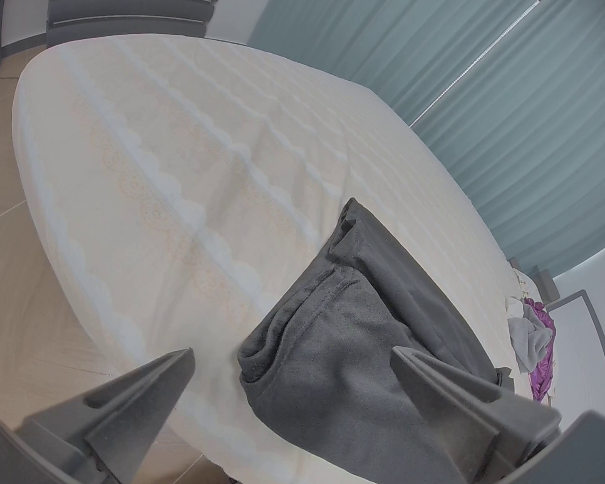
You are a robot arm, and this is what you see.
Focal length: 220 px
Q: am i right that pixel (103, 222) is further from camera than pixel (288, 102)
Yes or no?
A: no
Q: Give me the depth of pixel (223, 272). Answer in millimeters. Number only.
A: 129
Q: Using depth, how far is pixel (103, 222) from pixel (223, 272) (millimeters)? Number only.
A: 83
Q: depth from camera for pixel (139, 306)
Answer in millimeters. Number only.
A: 95
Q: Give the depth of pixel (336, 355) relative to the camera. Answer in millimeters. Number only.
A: 129
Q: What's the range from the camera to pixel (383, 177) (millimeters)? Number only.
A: 364
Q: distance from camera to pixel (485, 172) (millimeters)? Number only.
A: 1212
